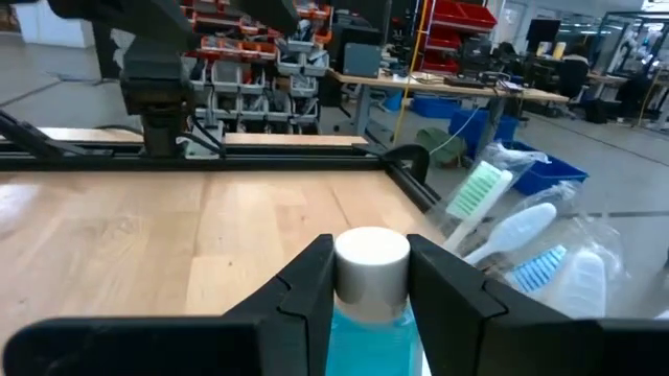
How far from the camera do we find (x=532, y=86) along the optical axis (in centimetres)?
271.3

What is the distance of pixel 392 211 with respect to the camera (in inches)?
18.81

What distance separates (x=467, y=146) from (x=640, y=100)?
3.705 meters

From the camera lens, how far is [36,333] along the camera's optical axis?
34 millimetres

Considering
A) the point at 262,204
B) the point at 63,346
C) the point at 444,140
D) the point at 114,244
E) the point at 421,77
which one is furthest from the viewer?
the point at 444,140

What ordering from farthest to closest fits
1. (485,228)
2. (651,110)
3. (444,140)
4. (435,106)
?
(651,110) → (435,106) → (444,140) → (485,228)

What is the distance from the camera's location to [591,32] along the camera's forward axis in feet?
15.144

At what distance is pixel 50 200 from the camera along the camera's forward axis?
1.316ft

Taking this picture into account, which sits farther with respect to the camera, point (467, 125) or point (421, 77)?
point (467, 125)

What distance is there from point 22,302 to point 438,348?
1.126ft

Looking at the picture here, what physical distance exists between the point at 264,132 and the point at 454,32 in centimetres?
311.3

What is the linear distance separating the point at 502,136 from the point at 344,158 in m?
2.921

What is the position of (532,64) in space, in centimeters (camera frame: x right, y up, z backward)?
(161.7, 103.0, -274.6)

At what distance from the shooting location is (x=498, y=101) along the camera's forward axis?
2.665m

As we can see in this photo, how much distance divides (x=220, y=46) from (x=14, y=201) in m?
1.716

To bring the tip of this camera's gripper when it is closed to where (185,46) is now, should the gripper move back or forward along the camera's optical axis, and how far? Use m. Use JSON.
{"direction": "forward", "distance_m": 0.029}

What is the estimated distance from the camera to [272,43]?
1.956 metres

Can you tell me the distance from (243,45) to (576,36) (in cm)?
494.4

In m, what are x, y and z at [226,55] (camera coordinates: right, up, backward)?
(-0.622, 0.757, -1.898)

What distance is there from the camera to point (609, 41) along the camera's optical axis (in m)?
4.619

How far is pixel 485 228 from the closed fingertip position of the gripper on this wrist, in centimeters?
8.2

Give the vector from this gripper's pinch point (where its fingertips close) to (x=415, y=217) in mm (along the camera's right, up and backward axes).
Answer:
(100, -21, -362)

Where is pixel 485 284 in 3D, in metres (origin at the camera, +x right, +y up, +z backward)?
(0.031, -0.020, -0.070)

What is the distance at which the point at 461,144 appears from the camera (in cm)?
294.3

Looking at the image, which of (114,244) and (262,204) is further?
(262,204)

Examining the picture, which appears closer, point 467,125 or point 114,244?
point 114,244

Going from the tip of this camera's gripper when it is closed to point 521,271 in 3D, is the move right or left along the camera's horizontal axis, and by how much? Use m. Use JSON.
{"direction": "right", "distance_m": 0.072}
